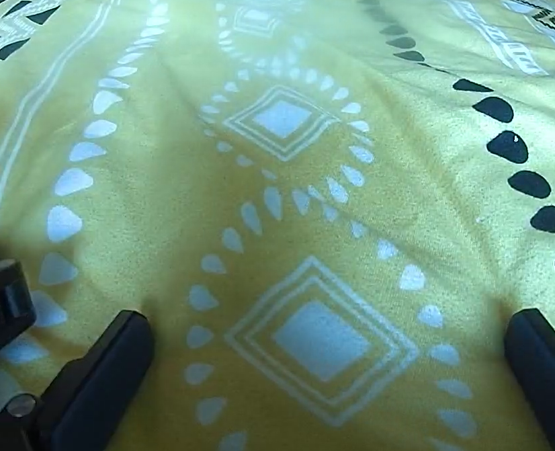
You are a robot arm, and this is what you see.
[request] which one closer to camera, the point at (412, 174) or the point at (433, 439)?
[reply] The point at (433, 439).
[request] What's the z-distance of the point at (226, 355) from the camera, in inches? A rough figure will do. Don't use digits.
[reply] Five inches.
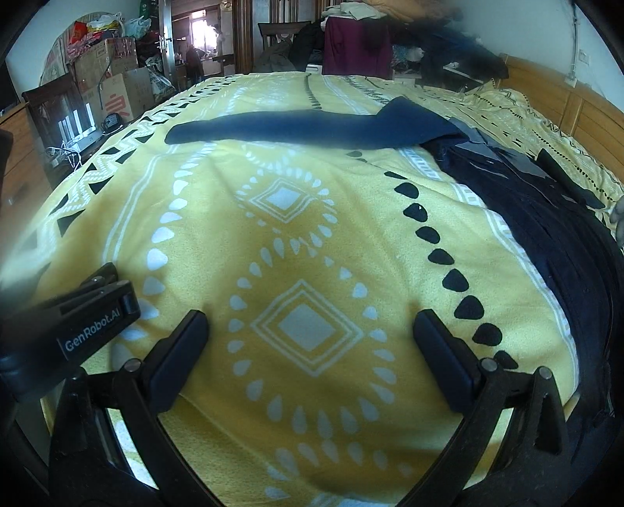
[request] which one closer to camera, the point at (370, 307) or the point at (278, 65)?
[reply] The point at (370, 307).
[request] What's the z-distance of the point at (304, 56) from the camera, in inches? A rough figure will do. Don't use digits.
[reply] Forty-nine inches.
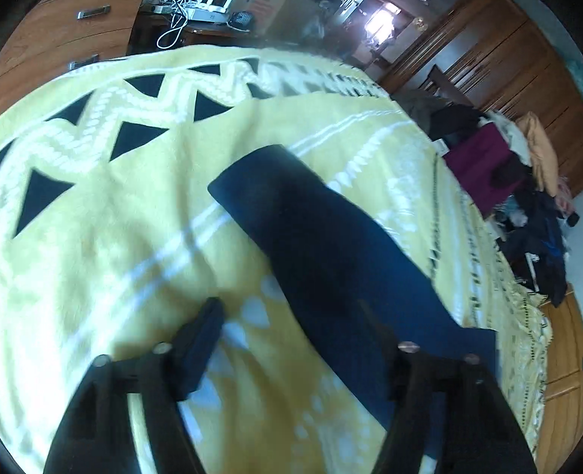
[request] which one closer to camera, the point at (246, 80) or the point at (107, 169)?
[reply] The point at (107, 169).
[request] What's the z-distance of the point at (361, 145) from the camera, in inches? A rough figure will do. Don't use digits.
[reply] Eleven inches.
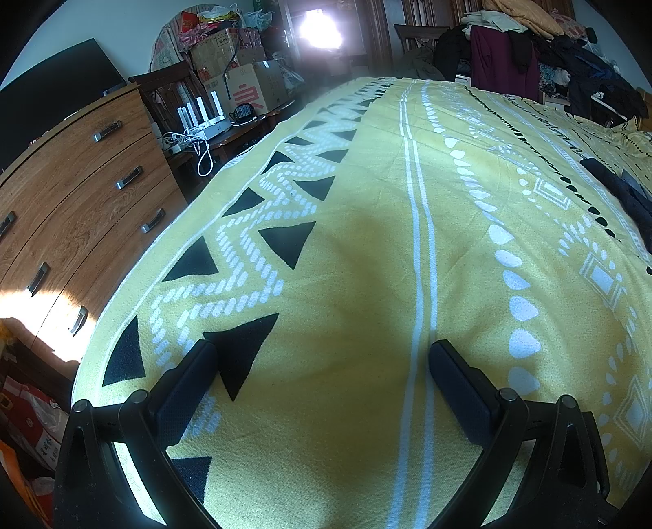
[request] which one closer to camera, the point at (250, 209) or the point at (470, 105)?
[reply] The point at (250, 209).
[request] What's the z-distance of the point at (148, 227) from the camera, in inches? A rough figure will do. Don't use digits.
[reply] Twenty-three inches.
